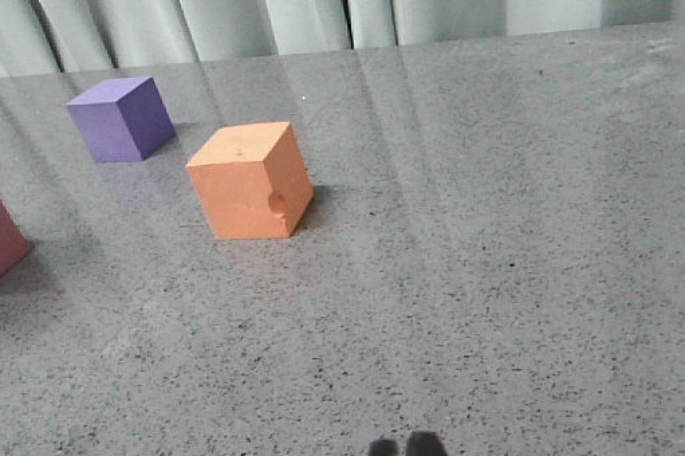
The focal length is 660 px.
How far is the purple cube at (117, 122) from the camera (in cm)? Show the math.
Actual size ≈ 8.4 cm
Edges: (84, 140), (161, 99)
Size in pixels = √((161 − 84)² + (140 − 99)²) = 87 px
Depth = focal length × actual size / size in pixels = 660 × 8.4 / 87 = 63.7 cm
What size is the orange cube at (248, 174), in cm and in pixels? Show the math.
Actual size ≈ 8.8 cm
Edges: (232, 126), (269, 237)
Size in pixels = √((269 − 232)² + (237 − 126)²) = 117 px
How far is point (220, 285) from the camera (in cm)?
44.5
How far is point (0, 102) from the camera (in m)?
0.877
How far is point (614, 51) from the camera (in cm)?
63.1
